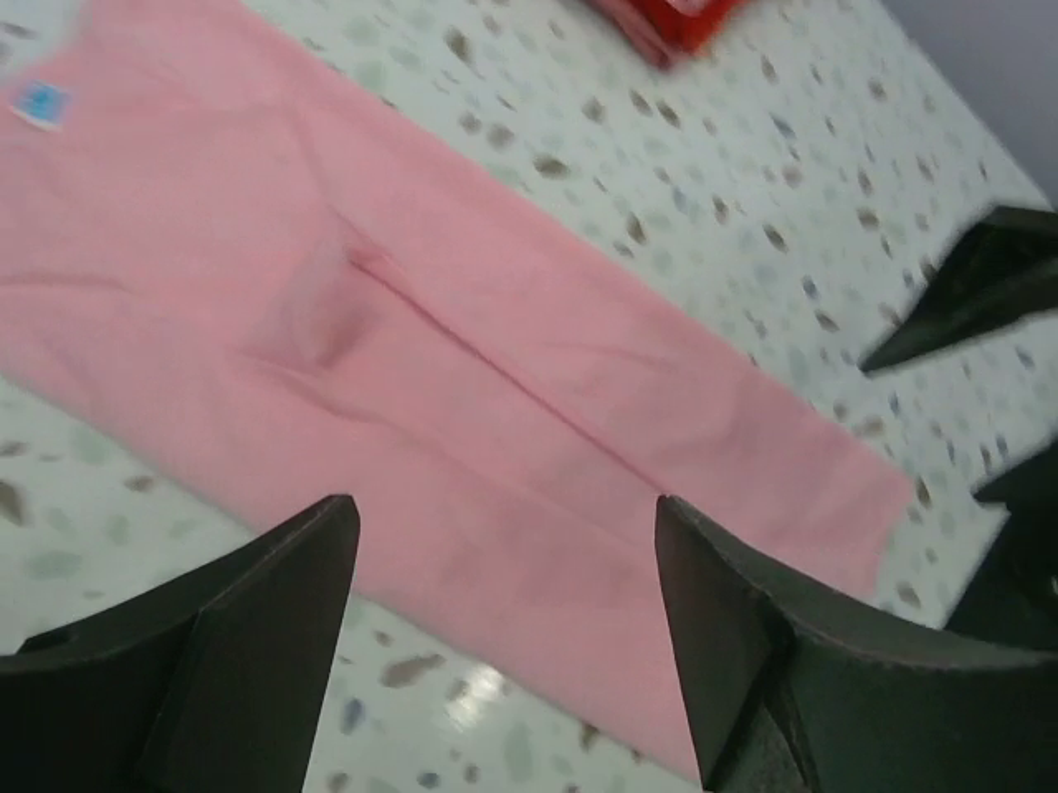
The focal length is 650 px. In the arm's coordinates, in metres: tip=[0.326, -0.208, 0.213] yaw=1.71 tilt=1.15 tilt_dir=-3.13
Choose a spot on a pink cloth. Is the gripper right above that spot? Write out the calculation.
Pink cloth: at (258, 280)
Where the gripper would land: (411, 556)
Gap right in the picture ≈ -0.090 m
Gap up in the picture ≈ 0.143 m
Picture right, in the arm's axes = (cos(yaw), sin(yaw)) = (cos(1.71), sin(1.71)) = (-0.139, 0.990)
Picture up, in the arm's axes = (-sin(yaw), cos(yaw)) = (-0.990, -0.139)
Move = gap right · picture right + gap up · picture up = -0.090 · (-0.139, 0.990) + 0.143 · (-0.990, -0.139) = (-0.129, -0.109) m
New position = tip + move = (0.326, -0.208) + (-0.129, -0.109) = (0.197, -0.317) m
Distance to move = √((-0.129)² + (-0.109)²) = 0.169 m
Lined up (within 0.02 m)? 0.169 ≥ 0.02, so no
